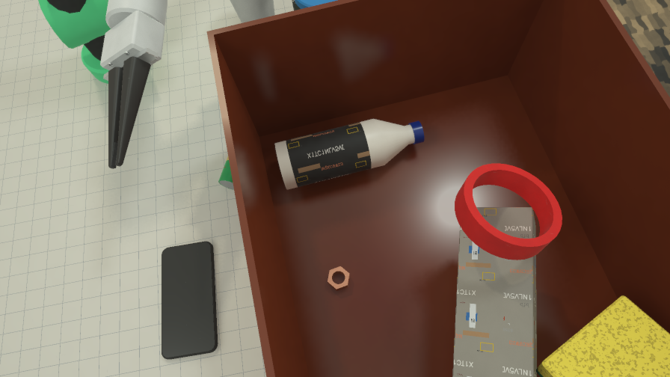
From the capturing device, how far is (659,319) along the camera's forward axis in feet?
1.576

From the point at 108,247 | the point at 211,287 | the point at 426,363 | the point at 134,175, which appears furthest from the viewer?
the point at 134,175

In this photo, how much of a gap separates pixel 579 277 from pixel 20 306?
724mm

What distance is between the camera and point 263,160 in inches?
25.27

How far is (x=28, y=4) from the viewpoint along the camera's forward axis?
801 mm

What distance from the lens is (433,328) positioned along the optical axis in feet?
1.791

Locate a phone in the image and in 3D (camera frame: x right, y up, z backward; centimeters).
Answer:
(188, 301), at (-18.7, -14.4, -57.2)

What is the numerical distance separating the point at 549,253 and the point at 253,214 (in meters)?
0.386

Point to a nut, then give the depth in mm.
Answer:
(336, 271), 568 mm

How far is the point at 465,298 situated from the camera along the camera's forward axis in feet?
1.427

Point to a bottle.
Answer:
[343,150]

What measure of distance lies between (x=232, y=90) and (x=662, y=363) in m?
0.490

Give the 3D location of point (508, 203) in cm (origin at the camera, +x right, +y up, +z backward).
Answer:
(23.4, -2.0, -60.1)

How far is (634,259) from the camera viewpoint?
49.7 centimetres

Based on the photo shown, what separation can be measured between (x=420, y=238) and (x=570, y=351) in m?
0.225

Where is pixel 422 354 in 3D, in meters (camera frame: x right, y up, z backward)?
(0.105, -0.199, -0.535)

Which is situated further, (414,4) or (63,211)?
(63,211)

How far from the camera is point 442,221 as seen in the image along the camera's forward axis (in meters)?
0.597

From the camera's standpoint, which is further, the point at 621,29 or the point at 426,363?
the point at 426,363

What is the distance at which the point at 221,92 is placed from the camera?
436 millimetres
